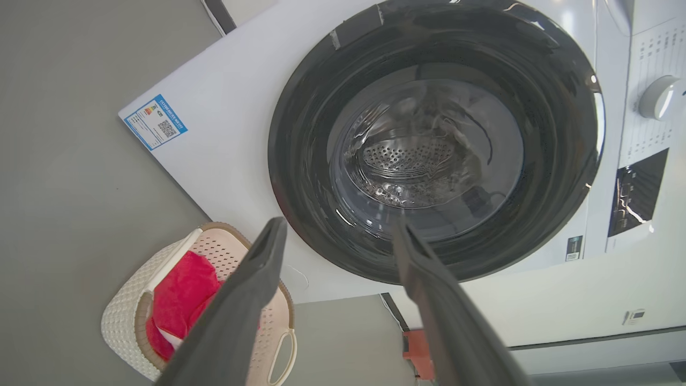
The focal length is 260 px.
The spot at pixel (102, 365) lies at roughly 39.2 cm from the camera.
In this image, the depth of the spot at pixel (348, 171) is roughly 53.0 cm.
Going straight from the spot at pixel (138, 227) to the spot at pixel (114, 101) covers 25.8 cm.
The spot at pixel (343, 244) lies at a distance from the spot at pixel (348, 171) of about 16.2 cm.
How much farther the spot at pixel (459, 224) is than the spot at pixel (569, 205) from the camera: 11.4 cm.
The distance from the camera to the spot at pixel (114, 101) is 51.4 cm.
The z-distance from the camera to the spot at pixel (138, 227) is 49.9 cm.
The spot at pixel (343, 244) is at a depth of 57.8 cm.
